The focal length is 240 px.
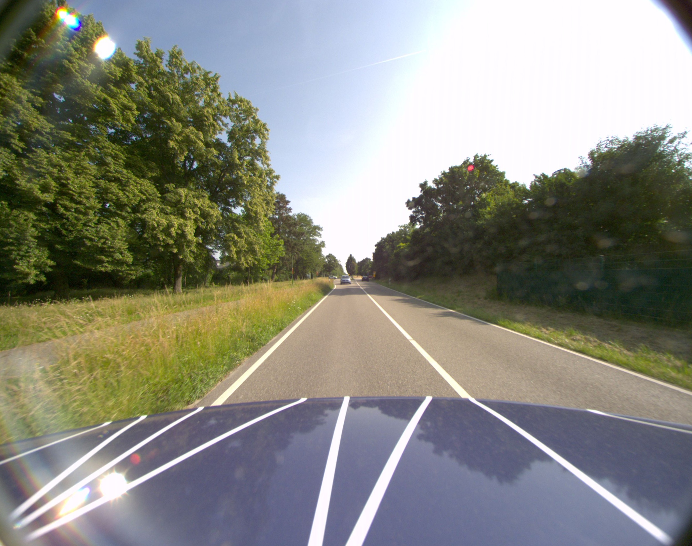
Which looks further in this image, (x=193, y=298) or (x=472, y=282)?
(x=472, y=282)

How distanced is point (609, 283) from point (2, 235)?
2254 centimetres

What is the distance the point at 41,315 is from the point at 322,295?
13.0m

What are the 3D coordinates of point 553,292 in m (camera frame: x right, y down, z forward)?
(7.45, 0.62, 8.79)

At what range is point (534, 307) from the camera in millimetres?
9564

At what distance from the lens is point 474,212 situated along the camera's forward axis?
21723 millimetres

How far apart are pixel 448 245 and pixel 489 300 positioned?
10305 mm

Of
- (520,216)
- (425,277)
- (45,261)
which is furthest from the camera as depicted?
(425,277)

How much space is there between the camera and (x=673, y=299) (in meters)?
5.64

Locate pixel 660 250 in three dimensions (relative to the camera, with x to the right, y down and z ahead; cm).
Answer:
(1516, -121, 1176)

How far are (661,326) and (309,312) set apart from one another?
10.4 meters

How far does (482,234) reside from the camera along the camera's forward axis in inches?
779

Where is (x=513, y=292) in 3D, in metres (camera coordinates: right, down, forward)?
(7.61, 0.75, 11.12)

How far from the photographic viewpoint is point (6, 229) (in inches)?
412

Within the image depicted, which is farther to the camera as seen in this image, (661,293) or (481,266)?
(481,266)

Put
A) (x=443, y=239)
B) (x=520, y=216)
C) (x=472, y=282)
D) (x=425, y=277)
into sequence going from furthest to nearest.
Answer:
1. (x=425, y=277)
2. (x=443, y=239)
3. (x=472, y=282)
4. (x=520, y=216)

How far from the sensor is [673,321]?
220 inches

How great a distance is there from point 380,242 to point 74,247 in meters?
60.6

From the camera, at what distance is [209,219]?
1761cm

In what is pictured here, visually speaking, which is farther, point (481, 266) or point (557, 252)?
point (481, 266)

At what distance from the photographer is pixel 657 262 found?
11134mm

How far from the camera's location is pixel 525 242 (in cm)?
1561

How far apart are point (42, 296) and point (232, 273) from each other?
2138 cm
